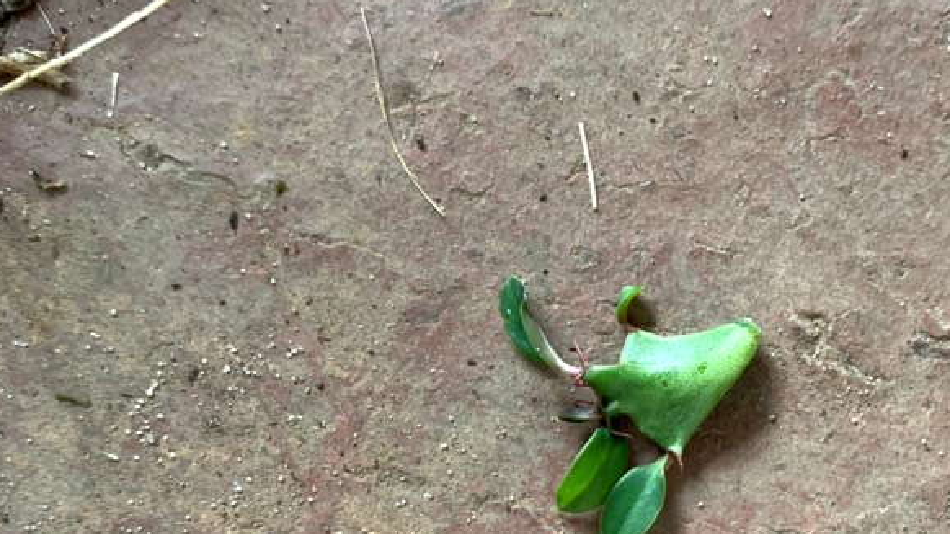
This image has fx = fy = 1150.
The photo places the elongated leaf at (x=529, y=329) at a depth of 246 millimetres.
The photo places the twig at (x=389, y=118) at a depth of 251 millimetres.
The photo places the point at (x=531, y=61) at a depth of 250 millimetres.
